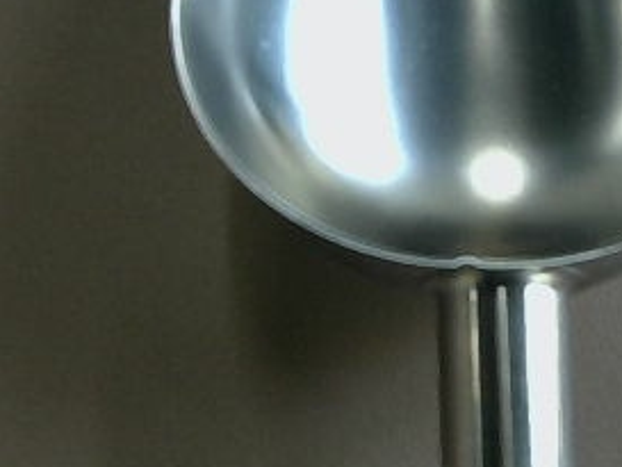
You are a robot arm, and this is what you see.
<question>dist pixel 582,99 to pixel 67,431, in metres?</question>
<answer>approx 0.108 metres</answer>
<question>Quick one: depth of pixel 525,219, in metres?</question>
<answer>It's about 0.153 metres away.</answer>
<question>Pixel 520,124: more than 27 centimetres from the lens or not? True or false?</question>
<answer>False</answer>
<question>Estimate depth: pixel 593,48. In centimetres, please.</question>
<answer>I'd say 16.2 centimetres.</answer>
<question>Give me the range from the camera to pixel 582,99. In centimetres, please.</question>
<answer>Close to 16.0 centimetres.</answer>
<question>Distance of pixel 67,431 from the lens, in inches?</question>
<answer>7.7 inches.</answer>
